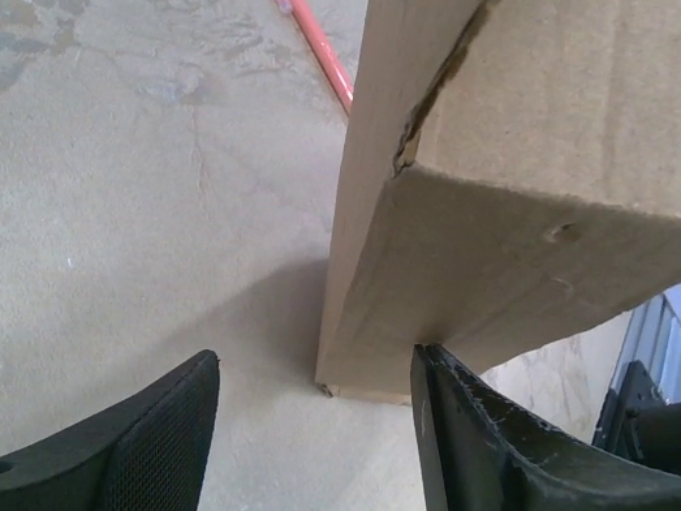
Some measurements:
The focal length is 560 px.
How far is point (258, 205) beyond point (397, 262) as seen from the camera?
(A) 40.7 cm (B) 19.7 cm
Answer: B
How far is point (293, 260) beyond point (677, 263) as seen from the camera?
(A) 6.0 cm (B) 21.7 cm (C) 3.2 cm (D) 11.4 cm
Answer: B
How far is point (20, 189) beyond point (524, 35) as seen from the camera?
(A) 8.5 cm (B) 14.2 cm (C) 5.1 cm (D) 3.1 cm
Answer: B
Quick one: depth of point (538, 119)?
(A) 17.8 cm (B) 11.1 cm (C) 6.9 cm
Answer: C
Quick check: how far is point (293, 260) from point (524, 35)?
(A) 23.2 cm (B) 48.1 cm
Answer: A
